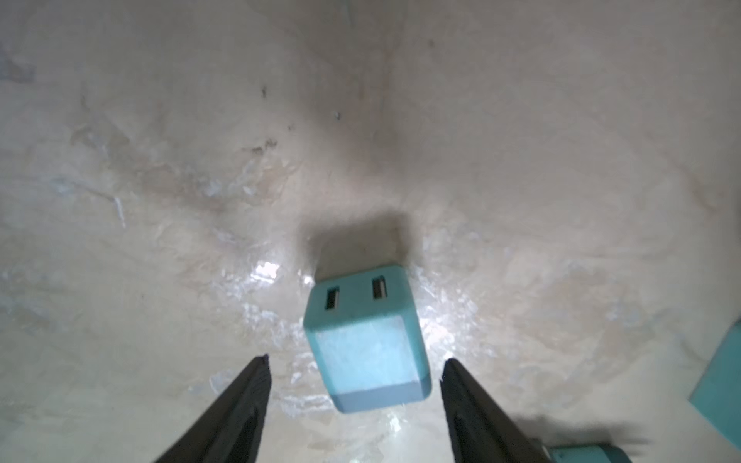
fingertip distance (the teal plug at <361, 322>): 0.022 metres
